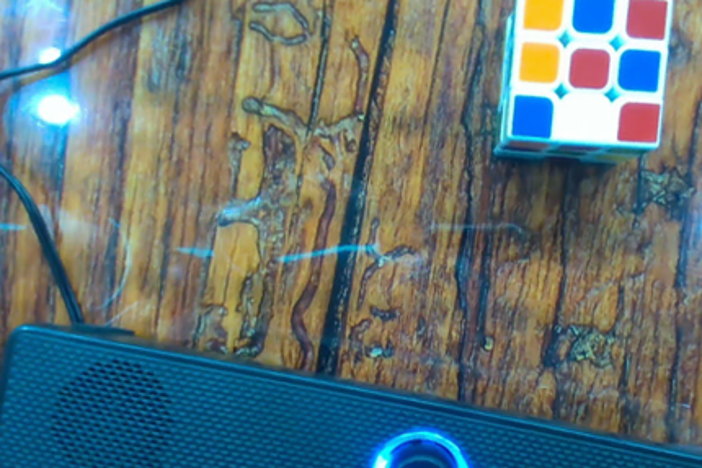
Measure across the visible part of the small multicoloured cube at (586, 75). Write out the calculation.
Actual size ≈ 5.8 cm
Edges: (503, 68), (664, 82)
Size in the image = √((664 - 503)² + (82 - 68)²) = 162 px
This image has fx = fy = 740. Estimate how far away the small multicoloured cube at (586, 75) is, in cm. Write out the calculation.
Depth = focal length · actual size / size in the image = 740 · 5.8 / 162 = 26.5 cm
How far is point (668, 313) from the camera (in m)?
0.327
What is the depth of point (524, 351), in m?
0.330
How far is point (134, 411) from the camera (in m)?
0.272
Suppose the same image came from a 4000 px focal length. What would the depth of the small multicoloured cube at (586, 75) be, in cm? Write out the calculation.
Depth = focal length · actual size / size in the image = 4000 · 5.8 / 162 = 143.2 cm
